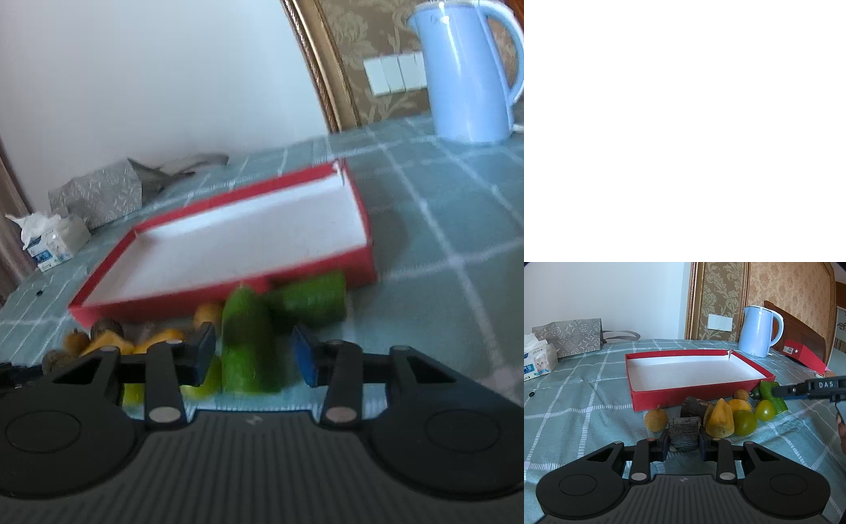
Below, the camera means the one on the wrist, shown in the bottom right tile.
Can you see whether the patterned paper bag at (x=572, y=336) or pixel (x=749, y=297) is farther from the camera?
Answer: Pixel (x=749, y=297) is farther.
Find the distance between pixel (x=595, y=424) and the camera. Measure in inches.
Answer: That's 7.1 inches.
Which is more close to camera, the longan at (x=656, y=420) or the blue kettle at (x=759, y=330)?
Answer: Closer: the longan
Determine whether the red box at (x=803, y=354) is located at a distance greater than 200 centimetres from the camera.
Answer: No
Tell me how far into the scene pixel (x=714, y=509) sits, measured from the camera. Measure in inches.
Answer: 1.7 inches from the camera.
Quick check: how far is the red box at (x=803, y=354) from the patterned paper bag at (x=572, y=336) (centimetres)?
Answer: roughly 107.6 centimetres
